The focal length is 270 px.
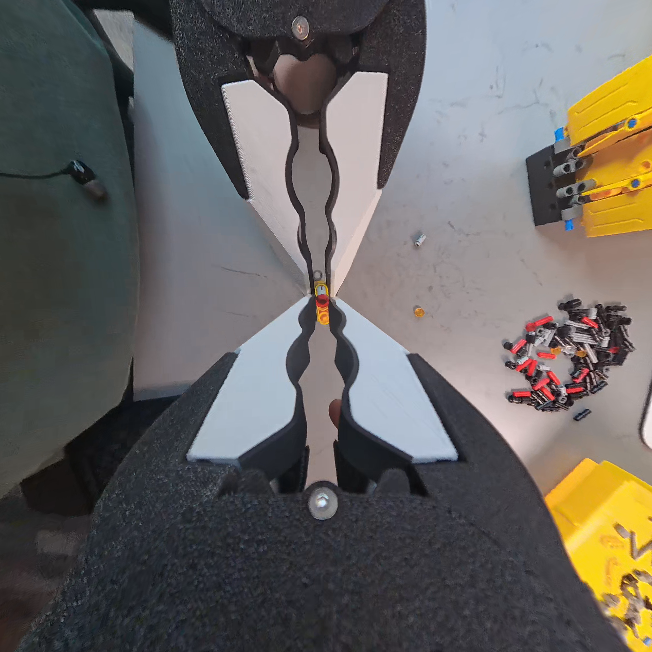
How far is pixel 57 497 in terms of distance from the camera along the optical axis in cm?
33.6

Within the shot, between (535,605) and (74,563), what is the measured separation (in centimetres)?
180.9

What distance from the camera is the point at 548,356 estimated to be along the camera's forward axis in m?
0.260

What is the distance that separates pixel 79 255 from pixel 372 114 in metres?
0.202

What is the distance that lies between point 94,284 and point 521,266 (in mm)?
345

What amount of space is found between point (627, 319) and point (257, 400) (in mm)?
351

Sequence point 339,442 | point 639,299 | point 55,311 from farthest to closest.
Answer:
1. point 639,299
2. point 55,311
3. point 339,442

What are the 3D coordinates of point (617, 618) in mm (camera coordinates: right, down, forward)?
(344, 344, 322)

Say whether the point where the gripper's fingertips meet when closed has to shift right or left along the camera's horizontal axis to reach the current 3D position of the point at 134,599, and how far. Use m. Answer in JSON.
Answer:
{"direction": "left", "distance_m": 0.028}

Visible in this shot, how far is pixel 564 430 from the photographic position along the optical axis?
28.1cm

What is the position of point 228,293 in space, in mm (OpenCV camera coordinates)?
(-85, -28, 240)

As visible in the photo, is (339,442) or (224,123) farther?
(224,123)

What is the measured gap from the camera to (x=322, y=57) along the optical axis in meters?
0.114

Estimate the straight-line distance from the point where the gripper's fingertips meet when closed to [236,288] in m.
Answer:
0.119

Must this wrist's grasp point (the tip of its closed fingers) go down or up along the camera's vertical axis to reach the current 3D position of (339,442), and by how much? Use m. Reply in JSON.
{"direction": "down", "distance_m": 0.049}

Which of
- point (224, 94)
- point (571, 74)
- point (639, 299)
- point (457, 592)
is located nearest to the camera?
point (457, 592)

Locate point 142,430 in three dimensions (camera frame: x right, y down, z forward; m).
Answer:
(-0.161, 0.091, 0.239)

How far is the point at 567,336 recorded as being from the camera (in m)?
0.255

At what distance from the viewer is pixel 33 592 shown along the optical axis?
3.793ft

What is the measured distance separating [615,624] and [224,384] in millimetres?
552

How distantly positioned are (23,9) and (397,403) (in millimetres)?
273

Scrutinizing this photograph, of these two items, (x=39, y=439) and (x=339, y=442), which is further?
(x=39, y=439)

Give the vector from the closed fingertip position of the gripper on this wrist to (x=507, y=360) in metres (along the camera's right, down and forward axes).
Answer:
(0.175, 0.048, 0.111)

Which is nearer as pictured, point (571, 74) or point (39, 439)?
point (39, 439)

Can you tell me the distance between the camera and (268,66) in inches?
4.15

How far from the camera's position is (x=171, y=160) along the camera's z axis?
0.218 m

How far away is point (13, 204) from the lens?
0.484ft
